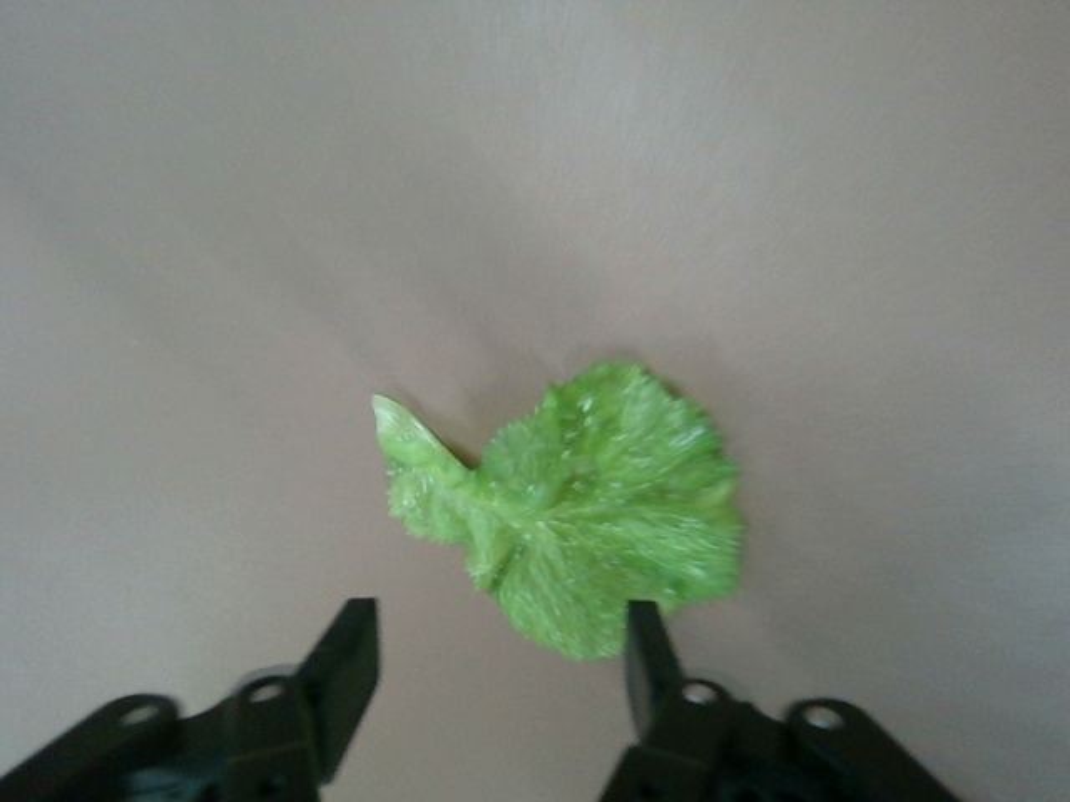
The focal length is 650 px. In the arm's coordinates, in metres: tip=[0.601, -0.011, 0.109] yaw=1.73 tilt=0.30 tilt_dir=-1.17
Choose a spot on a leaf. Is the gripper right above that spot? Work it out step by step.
Leaf: at (587, 510)
Where the gripper would land: (592, 514)
Gap right in the image ≈ -0.002 m
Gap up in the image ≈ 0.001 m
Image right, in the arm's axes = (cos(yaw), sin(yaw)) = (cos(1.73), sin(1.73)) = (-0.159, 0.987)
Image up, in the arm's axes = (-sin(yaw), cos(yaw)) = (-0.987, -0.159)
Move = gap right × image right + gap up × image up = -0.002 × (-0.159, 0.987) + 0.001 × (-0.987, -0.159) = (-0.001, -0.002) m
Goal = tip + move = (0.601, -0.011) + (-0.001, -0.002) = (0.600, -0.013) m
Distance to move = √((-0.001)² + (-0.002)²) = 0.002 m
Lined up (within 0.02 m)? 0.002 < 0.02, so yes
